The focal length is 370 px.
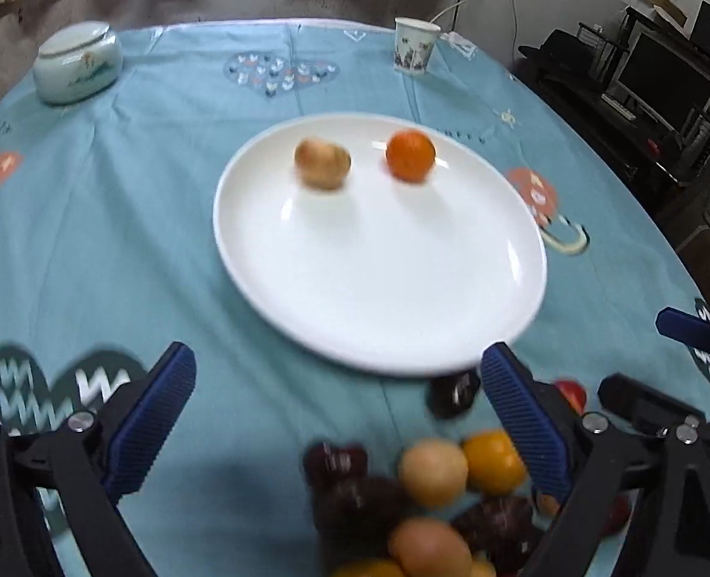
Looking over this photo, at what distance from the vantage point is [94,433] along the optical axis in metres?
0.063

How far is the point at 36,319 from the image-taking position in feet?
0.610

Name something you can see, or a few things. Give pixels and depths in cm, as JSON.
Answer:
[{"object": "white plate", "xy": [386, 280], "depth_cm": 26.1}, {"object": "orange", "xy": [411, 155], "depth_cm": 30.2}, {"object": "paper cup", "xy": [416, 45], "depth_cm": 46.1}, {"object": "lidded ceramic jar", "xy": [78, 63], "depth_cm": 29.5}, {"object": "brown fruit", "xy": [322, 164], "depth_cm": 27.3}]

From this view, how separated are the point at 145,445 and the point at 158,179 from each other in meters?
0.273

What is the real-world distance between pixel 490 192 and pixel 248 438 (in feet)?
0.926

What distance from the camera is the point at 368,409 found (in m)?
0.210

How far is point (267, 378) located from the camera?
20.8cm

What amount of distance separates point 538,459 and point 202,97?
0.458 metres

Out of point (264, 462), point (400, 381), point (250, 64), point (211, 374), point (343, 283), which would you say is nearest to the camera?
point (264, 462)

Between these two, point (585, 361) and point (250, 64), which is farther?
point (250, 64)

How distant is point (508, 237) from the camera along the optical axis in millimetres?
298

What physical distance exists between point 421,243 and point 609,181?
345 mm

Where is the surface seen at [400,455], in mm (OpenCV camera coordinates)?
(27, 96, 197)

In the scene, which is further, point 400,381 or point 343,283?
point 343,283

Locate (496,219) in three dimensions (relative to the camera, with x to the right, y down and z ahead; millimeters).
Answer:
(126, -59, 310)

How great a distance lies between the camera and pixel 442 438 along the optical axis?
206 mm

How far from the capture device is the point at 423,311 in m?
0.251

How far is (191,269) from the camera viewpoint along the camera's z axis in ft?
0.783
